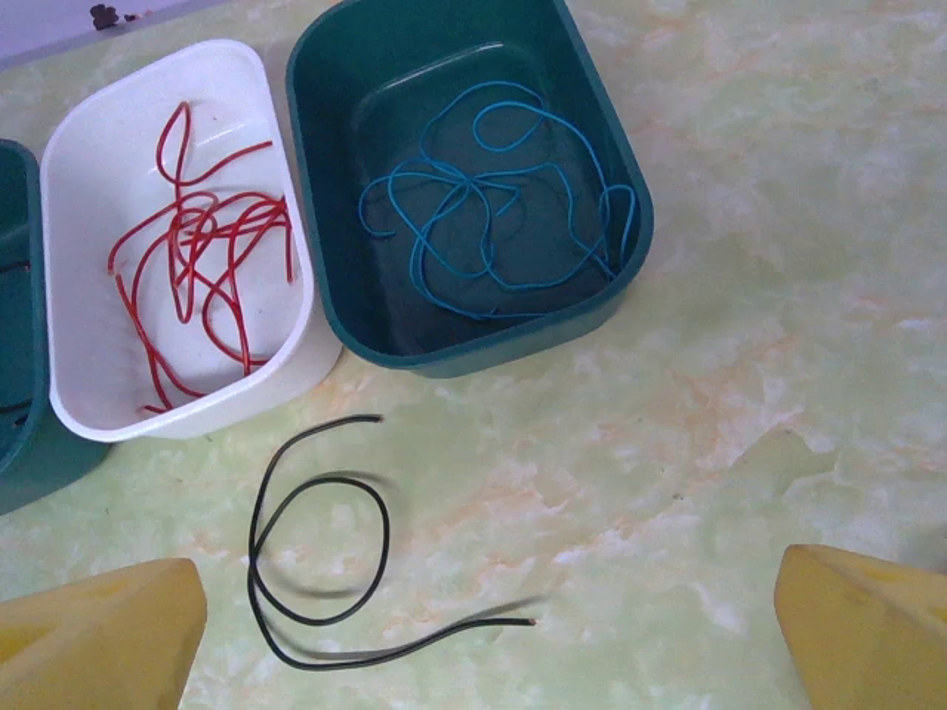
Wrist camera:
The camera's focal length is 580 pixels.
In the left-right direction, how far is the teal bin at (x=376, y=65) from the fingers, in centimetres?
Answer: left: 6.9 centimetres
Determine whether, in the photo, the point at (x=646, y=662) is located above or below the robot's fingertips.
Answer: below
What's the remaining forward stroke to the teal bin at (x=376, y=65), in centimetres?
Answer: 35.7 centimetres
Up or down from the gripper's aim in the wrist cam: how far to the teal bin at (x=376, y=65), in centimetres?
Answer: up: 8.8 centimetres
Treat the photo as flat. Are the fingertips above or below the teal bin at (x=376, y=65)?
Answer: below
